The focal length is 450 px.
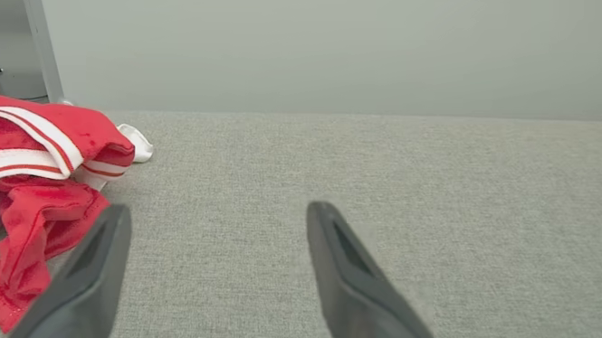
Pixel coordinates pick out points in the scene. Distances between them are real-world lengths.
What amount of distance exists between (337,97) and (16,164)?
491 millimetres

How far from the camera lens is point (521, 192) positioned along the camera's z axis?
1.159 feet

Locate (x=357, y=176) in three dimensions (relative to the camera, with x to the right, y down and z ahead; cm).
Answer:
(4.0, 0.6, 34.8)

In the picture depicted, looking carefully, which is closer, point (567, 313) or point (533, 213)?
point (567, 313)

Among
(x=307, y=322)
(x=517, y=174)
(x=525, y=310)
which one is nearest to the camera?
(x=307, y=322)

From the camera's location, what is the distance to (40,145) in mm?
245

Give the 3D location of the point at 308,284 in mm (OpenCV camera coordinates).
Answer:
(4, 65, 257)

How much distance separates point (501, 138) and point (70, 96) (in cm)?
57.8

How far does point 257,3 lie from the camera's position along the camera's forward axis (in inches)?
22.85

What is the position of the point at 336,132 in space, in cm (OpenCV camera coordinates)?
(3.0, -3.3, 41.4)

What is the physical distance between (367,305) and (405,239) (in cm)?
22.1

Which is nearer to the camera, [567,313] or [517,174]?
[567,313]

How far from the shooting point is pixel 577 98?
678 mm

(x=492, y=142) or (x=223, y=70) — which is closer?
(x=492, y=142)

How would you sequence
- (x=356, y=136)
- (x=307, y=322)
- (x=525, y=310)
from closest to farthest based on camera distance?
(x=307, y=322)
(x=525, y=310)
(x=356, y=136)

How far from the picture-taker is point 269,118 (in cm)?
43.0

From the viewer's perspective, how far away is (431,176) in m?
0.358

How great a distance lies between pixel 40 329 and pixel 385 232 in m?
0.254

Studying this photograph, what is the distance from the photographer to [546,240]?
1.023 ft

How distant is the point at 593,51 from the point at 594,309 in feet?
1.568

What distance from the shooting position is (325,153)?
0.376m

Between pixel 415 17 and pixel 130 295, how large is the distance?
20.01 inches

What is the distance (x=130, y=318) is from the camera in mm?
222
